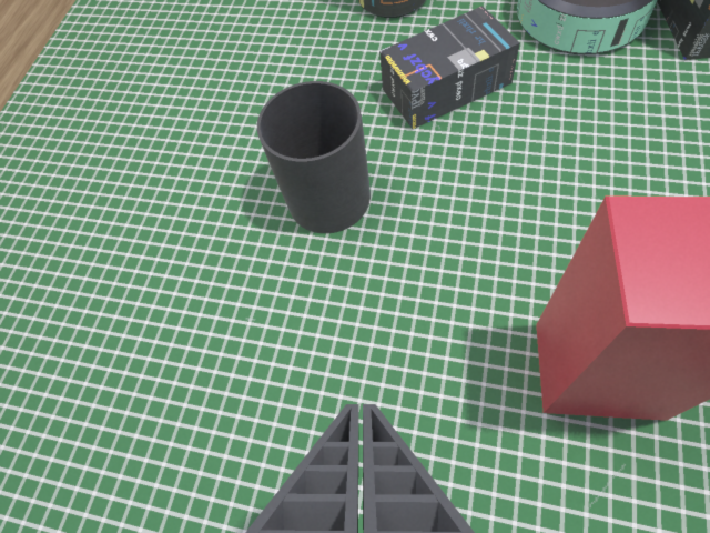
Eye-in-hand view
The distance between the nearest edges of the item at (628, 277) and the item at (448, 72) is 144 mm.
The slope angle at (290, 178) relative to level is 89°.
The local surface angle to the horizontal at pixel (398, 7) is 90°.
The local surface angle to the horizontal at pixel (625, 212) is 0°.
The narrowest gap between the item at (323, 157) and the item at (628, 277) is 111 mm.
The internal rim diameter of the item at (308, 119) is 48 mm.
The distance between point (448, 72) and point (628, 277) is 194 mm.
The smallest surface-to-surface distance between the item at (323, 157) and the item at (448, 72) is 45 mm.
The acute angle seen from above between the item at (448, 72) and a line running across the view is 26°.
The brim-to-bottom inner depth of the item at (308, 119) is 60 mm.
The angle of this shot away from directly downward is 28°.
